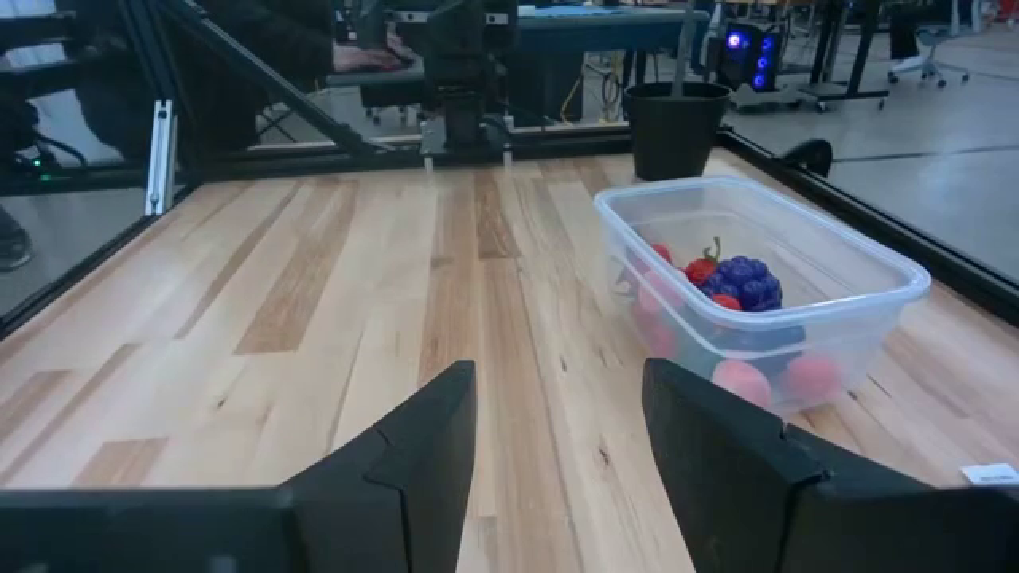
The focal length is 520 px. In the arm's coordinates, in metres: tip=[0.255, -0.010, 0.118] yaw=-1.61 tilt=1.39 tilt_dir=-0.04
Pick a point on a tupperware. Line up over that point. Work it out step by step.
Tupperware: at (862, 306)
Where the gripper would land: below the picture
Offset right in the picture ≈ 0.147 m
Offset up in the picture ≈ 0.110 m
Picture right, in the arm's axes = (cos(yaw), sin(yaw)) = (cos(-1.61), sin(-1.61)) = (-0.039, -0.999)
Picture up, in the arm's axes = (-sin(yaw), cos(yaw)) = (0.999, -0.039)
Move = offset right * picture right + offset up * picture up = 0.147 * (-0.039, -0.999) + 0.110 * (0.999, -0.039) = (0.104, -0.151) m
Target = tip + move = (0.255, -0.010) + (0.104, -0.151) = (0.359, -0.161) m
Distance to move = sqrt(0.104^2 + (-0.151)^2) = 0.183 m
Lined up to begin with (within 0.02 m)? 0.183 >= 0.02, so no
